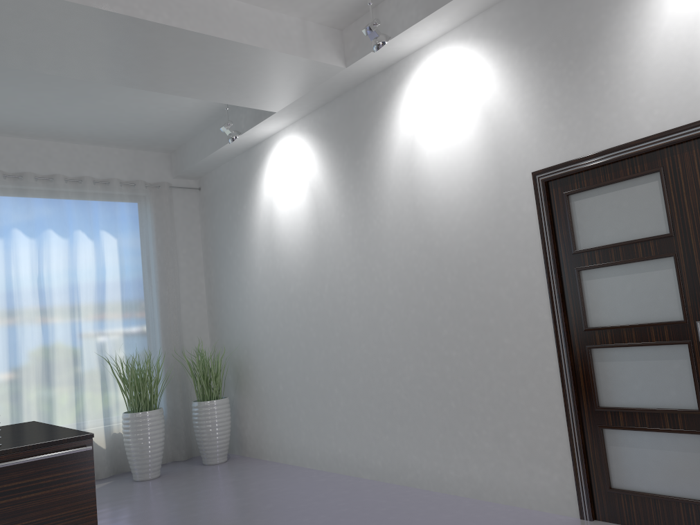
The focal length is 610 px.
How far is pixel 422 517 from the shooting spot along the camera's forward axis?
3.88 metres

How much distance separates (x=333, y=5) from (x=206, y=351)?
14.1 feet

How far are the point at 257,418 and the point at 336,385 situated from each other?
1439 millimetres

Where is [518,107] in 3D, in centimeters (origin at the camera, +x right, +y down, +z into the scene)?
(105, -97, 385)

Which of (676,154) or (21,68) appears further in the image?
(21,68)

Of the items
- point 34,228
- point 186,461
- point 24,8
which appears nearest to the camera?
point 24,8

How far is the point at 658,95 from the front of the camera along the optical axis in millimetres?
3179

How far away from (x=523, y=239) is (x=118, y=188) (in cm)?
465

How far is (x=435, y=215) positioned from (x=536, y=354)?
1.23m

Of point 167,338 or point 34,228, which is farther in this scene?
point 167,338

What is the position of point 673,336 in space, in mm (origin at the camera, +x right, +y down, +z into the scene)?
(1664, 379, 3156)

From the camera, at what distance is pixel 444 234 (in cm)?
434

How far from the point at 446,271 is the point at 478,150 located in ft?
2.82

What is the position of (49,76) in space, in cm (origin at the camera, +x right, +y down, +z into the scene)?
(-243, -150, 497)

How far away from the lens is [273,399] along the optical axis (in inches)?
241

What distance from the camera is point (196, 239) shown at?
23.9 ft

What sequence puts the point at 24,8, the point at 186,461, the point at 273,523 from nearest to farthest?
1. the point at 24,8
2. the point at 273,523
3. the point at 186,461

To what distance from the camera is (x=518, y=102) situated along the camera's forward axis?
12.6ft

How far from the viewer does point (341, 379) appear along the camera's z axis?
17.3 ft

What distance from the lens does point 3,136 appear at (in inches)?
242

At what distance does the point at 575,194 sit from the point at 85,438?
9.67ft

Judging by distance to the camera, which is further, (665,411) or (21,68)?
(21,68)

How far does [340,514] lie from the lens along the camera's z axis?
13.5ft
